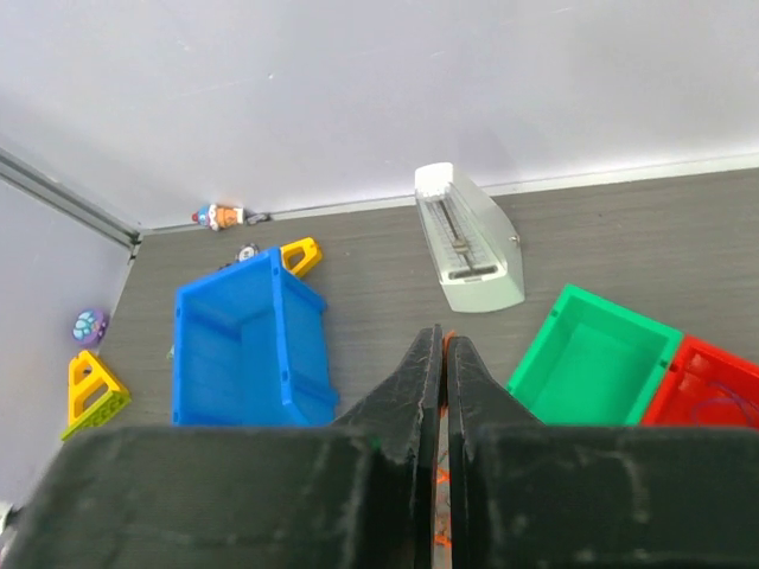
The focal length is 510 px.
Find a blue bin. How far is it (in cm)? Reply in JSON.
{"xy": [250, 368], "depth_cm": 69.6}
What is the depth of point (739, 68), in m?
0.509
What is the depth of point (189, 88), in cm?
59.9
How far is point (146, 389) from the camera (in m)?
0.742
